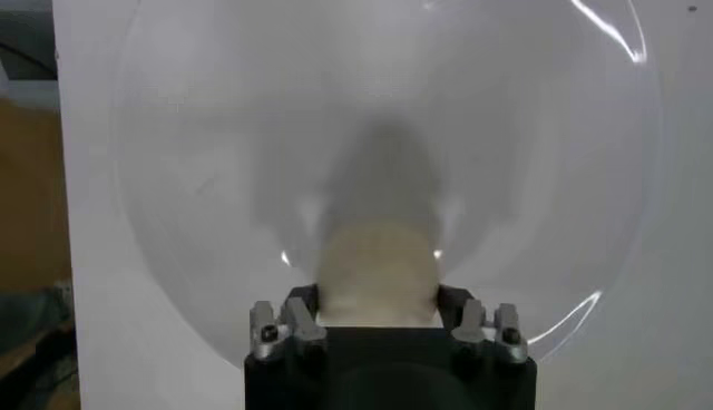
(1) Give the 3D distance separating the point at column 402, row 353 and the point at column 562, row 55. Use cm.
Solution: 20.2 cm
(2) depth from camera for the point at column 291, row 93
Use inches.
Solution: 8.9 in
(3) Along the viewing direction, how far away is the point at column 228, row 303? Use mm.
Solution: 236 mm
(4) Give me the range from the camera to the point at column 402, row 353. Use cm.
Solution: 14.9 cm
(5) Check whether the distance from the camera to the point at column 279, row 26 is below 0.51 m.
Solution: yes
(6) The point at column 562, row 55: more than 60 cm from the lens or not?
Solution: no
